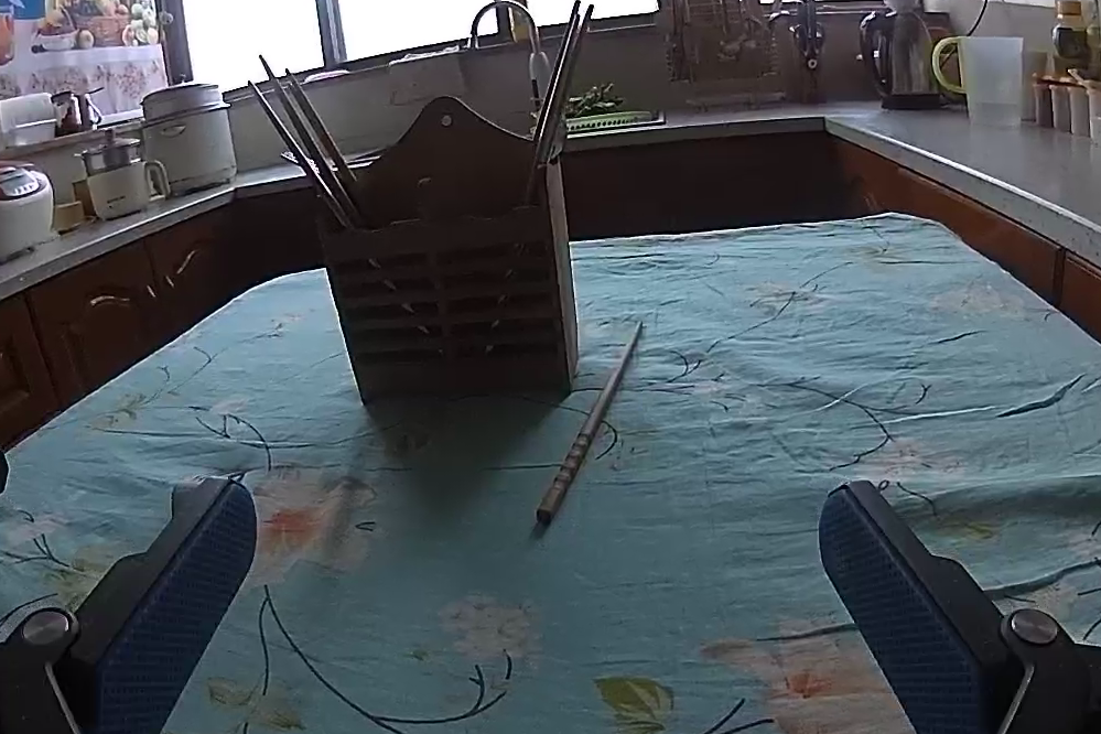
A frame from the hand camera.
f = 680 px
The width across the slatted wooden utensil holder works out to 15.2 cm.
From the slatted wooden utensil holder at pixel x=454, y=292 to the wooden chopstick at pixel x=583, y=442 it is 12.2 cm.
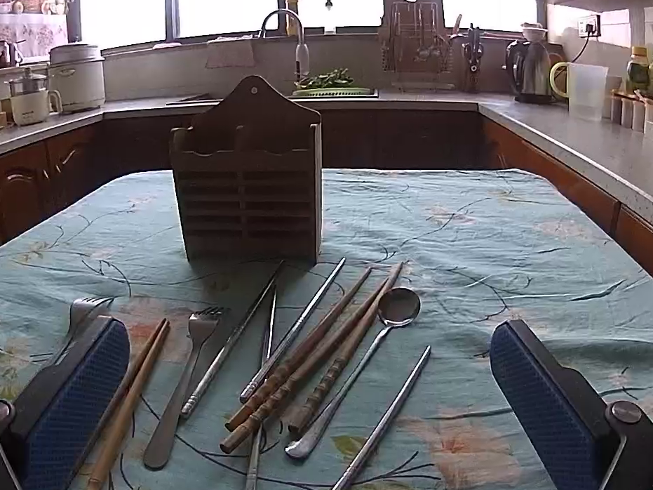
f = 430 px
The width across the wooden holder at pixel x=246, y=164 works out to 15.0 cm.
From the fork at pixel x=203, y=322 to the wooden chopstick at pixel x=109, y=449 it is 14.2 cm.
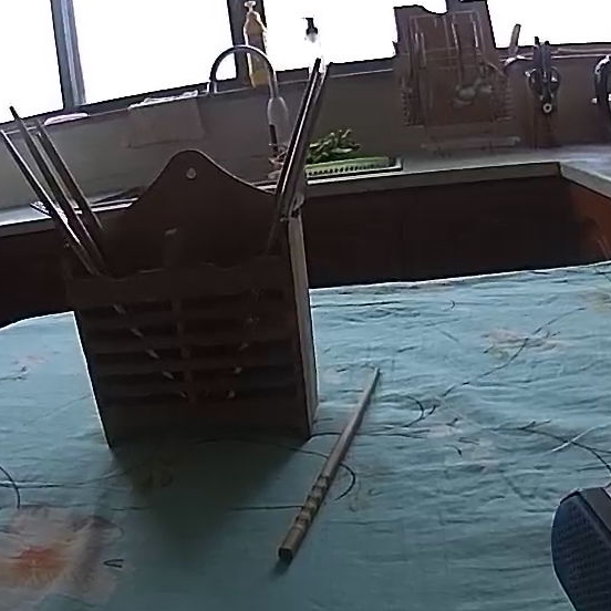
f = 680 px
From the slatted wooden utensil holder at pixel x=197, y=333 to the bamboo chopstick at pixel x=320, y=488 it is 12.7 cm.
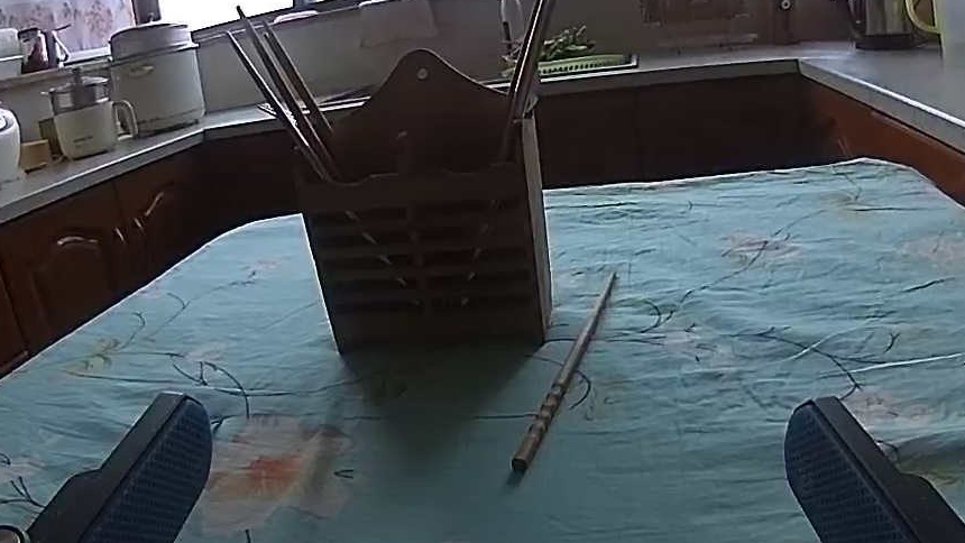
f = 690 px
From the wooden chopstick at pixel x=569, y=367 to the slatted wooden utensil holder at pixel x=432, y=245 it is 11.2 cm.
